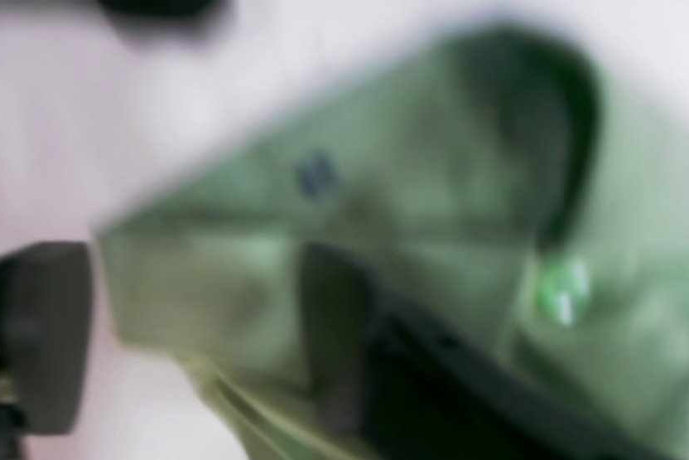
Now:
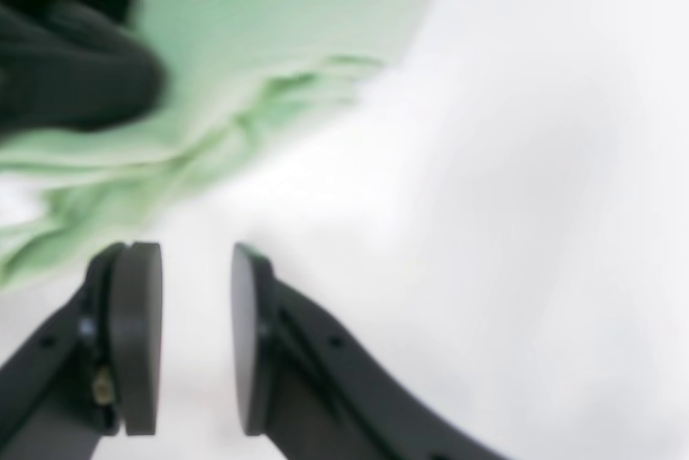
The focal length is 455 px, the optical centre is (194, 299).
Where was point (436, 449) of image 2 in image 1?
on the gripper
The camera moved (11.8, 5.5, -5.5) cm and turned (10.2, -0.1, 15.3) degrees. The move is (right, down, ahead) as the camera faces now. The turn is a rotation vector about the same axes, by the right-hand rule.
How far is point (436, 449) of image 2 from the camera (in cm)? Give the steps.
Same point in image 1: it moves with the camera, so can't triangulate
Estimated depth ≈ 5.7 cm
